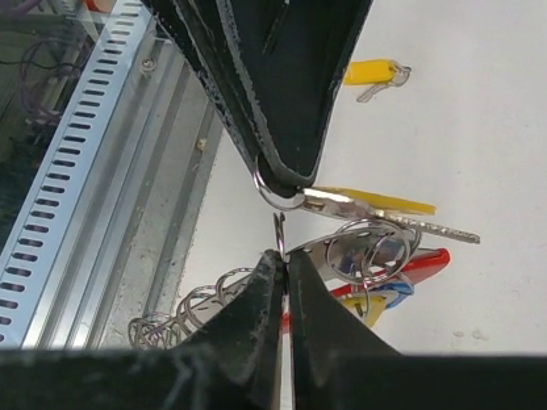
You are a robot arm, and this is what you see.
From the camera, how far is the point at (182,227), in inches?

roughly 14.6 inches

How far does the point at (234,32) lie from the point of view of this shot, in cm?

roughly 13.2 centimetres

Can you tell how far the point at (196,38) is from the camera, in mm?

roughly 138 millimetres

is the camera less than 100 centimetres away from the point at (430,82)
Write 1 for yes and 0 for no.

1

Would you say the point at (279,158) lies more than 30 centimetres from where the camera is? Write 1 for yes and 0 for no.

0

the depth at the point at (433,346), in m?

roughly 0.330 metres

